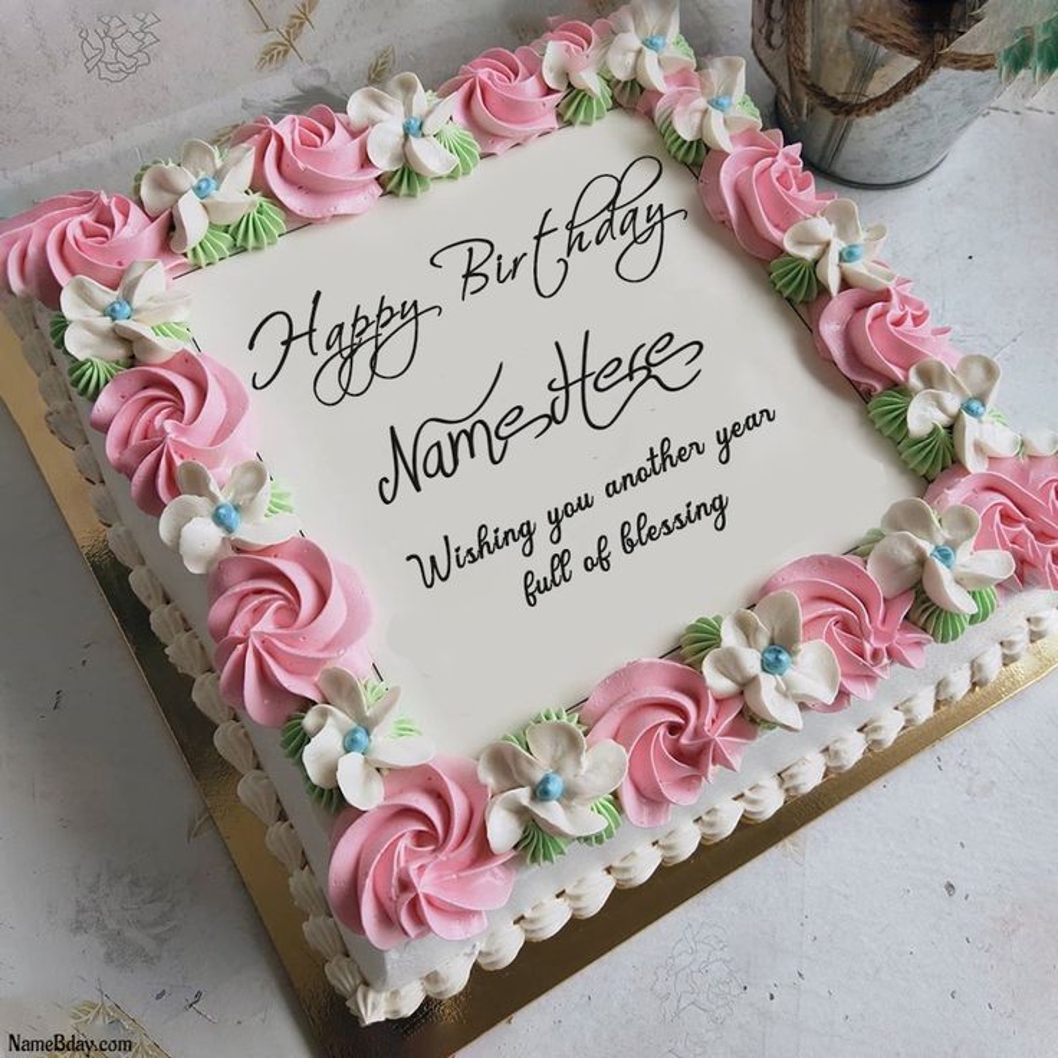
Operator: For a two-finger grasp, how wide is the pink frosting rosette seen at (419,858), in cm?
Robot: Roughly 5.0cm
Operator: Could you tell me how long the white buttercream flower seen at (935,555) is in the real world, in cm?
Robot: Roughly 3.5cm
